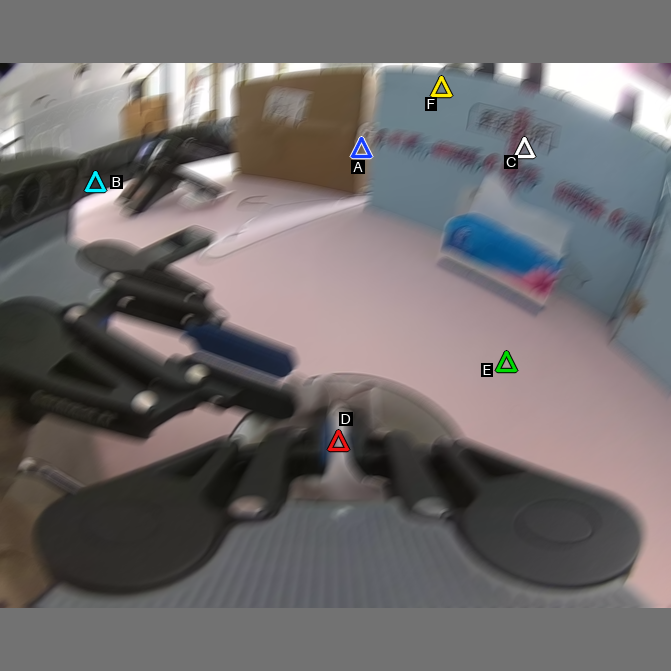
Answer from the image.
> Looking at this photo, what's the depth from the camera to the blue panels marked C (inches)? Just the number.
12.7
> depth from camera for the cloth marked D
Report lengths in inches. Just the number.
4.3
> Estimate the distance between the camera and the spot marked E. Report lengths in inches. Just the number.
10.4
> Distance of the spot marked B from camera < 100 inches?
yes
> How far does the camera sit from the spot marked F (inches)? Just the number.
13.7
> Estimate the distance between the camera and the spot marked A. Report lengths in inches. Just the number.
22.0
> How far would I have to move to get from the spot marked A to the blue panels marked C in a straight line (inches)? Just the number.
13.6
